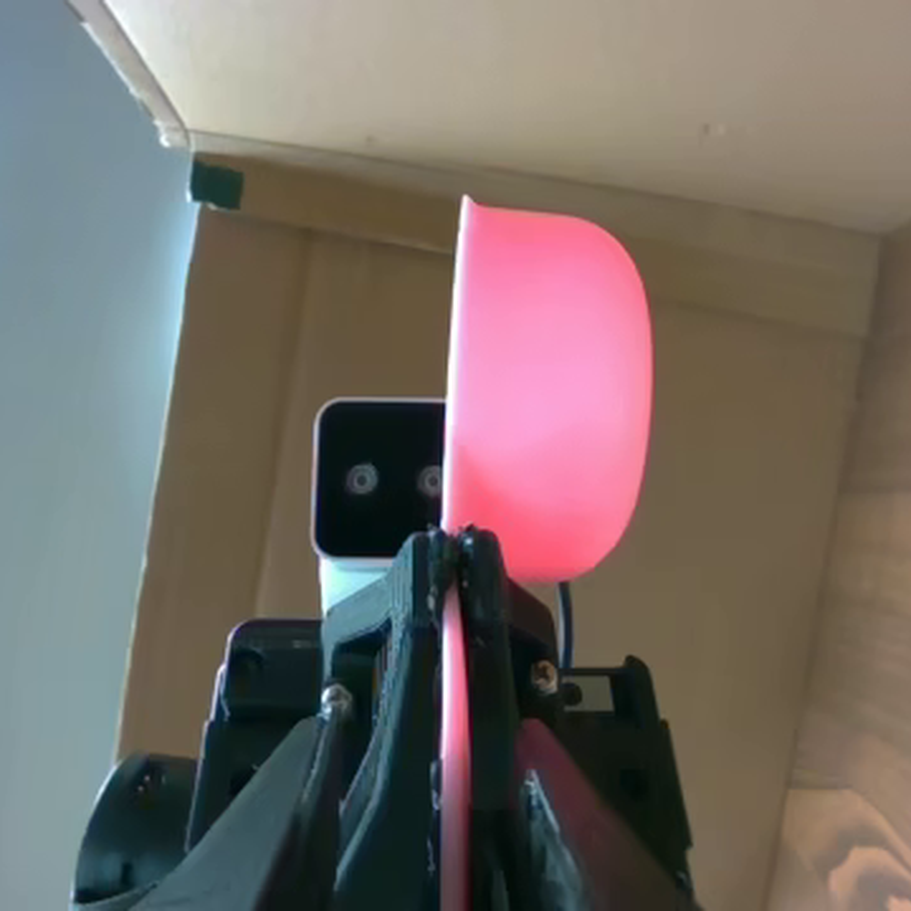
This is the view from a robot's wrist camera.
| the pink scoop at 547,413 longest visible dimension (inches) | 2.7 |
